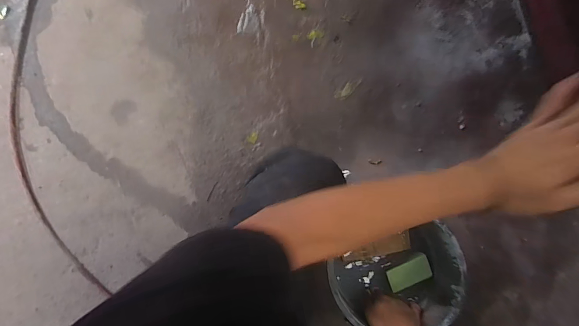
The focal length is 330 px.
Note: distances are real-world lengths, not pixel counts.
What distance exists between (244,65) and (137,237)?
0.529 meters

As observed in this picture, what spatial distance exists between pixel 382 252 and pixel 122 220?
2.103 ft

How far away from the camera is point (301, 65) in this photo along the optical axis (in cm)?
92.9

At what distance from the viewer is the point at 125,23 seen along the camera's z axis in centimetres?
92.6

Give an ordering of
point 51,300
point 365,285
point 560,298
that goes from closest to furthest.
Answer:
point 365,285, point 51,300, point 560,298

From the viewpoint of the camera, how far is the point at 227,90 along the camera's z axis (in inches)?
35.61

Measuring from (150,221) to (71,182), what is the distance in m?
0.227

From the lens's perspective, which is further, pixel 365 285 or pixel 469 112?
pixel 469 112

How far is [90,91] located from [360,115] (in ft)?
2.381

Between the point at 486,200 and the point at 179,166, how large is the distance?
70.9 centimetres

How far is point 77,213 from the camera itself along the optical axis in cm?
85.1

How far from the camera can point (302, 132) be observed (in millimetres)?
903

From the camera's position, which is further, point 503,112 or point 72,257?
point 503,112

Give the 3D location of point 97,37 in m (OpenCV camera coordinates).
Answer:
(-0.529, -0.344, 0.918)

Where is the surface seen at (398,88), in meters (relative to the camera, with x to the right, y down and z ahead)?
(0.304, -0.206, 0.928)

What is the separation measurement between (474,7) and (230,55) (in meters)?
0.743

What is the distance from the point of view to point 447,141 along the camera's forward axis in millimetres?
900

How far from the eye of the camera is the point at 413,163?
0.902 metres

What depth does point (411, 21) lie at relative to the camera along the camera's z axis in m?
0.946

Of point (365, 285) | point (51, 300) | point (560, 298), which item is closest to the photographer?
point (365, 285)

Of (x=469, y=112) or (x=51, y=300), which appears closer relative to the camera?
(x=51, y=300)

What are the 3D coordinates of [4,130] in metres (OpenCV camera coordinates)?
(-0.743, -0.084, 0.871)

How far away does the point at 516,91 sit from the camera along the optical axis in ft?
3.157
